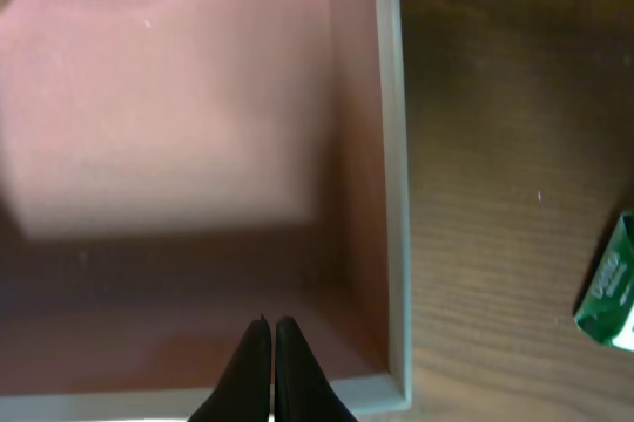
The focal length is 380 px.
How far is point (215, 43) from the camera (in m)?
0.17
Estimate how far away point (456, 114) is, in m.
0.17
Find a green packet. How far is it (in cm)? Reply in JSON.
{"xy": [618, 283], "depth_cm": 15.7}
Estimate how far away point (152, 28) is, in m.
0.17
